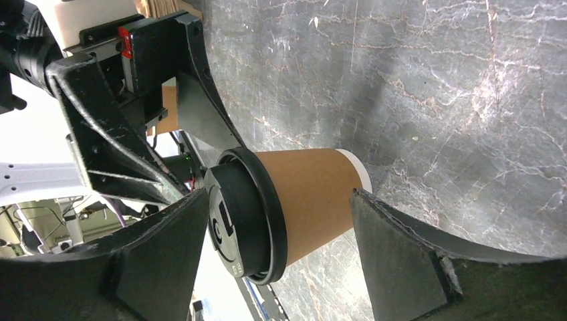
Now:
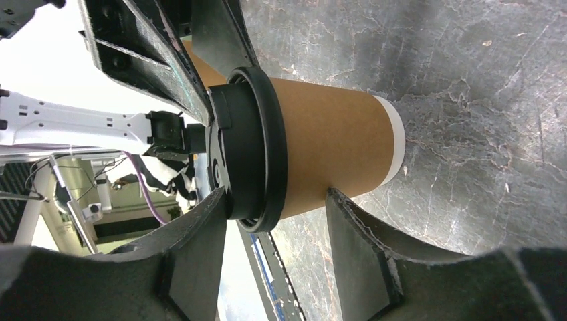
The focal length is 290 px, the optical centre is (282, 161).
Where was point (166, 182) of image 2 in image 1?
[139, 210]
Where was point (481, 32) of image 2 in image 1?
[410, 129]
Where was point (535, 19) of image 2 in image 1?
[442, 130]
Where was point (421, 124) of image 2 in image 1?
[376, 186]
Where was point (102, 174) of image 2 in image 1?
[71, 211]
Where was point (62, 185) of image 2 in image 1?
[30, 230]
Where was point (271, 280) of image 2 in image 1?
[262, 301]
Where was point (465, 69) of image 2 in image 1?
[403, 152]
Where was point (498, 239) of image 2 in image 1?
hidden
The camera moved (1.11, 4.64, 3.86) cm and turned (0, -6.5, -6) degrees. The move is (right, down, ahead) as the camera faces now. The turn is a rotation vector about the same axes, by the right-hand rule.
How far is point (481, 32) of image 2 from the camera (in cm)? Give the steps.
Same point in image 1: (410, 129)
Lens distortion: small
With the camera's turn undone = (410, 129) rotated by (0, 6.5, 6) degrees = (454, 143)
Shift in y = 143 − 32 = 111 px
Pixels from centre = 143 − 161 = -18 px
Depth = (focal length × move down − pixels from centre × move ahead) / shift = (290 × 4.64 − (-18) × 3.86) / 111 = (1345.6 − (-69.48)) / 111 = 1415.08 / 111 = 12.7 cm
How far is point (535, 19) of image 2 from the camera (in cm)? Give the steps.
Same point in image 1: (442, 130)
Lens distortion: small
With the camera's turn undone = (442, 130) rotated by (0, 6.5, 6) degrees = (491, 148)
Shift in y = 148 − 19 = 129 px
Pixels from centre = 148 − 161 = -13 px
Depth = (focal length × move down − pixels from centre × move ahead) / shift = (290 × 4.64 − (-13) × 3.86) / 129 = (1345.6 − (-50.18)) / 129 = 1395.78 / 129 = 10.8 cm
